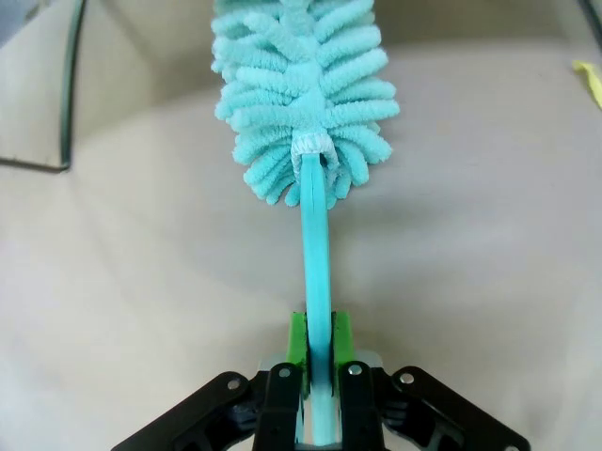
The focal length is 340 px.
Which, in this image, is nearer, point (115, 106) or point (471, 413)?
point (471, 413)

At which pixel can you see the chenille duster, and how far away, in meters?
(299, 104), 0.127 meters

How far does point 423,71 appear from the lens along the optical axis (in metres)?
0.152

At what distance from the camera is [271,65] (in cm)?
12.5

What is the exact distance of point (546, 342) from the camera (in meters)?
0.133

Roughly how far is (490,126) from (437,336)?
10.6 cm

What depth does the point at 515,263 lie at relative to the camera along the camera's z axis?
0.458 ft

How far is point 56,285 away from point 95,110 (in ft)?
0.487

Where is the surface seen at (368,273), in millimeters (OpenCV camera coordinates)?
(37, 19, 163)

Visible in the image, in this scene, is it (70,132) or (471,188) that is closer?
(471,188)

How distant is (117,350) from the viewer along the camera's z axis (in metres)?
0.221

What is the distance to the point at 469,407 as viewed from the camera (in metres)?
0.078

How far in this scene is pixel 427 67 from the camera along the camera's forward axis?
151mm

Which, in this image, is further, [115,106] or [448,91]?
[115,106]

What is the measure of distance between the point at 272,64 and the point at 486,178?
0.110 meters

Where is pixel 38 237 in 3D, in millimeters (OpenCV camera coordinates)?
(-228, 2, 250)

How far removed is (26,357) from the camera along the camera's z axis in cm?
27.6

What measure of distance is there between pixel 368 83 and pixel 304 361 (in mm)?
110
